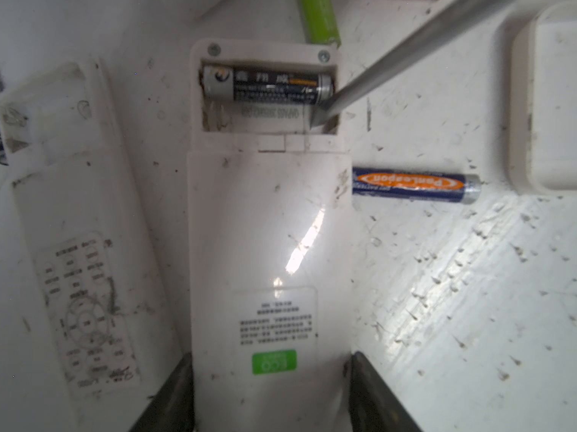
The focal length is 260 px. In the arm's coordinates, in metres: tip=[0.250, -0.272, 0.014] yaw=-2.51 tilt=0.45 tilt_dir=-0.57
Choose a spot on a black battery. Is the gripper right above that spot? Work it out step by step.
Black battery: pixel (267, 88)
Going straight down, the gripper lands at: (271, 366)
Offset right in the picture ≈ 0.001 m
Offset up in the picture ≈ 0.090 m
Picture right, in the arm's axes = (cos(yaw), sin(yaw)) = (cos(-2.51), sin(-2.51)) = (-0.807, -0.590)
Picture up, in the arm's axes = (-sin(yaw), cos(yaw)) = (0.590, -0.807)
Move = offset right × picture right + offset up × picture up = 0.001 × (-0.807, -0.590) + 0.090 × (0.590, -0.807) = (0.052, -0.073) m
Target = tip + move = (0.250, -0.272) + (0.052, -0.073) = (0.302, -0.345) m
Length of the move = √(0.052² + (-0.073)²) = 0.090 m
Lined up (within 0.02 m)? 0.090 ≥ 0.02, so no
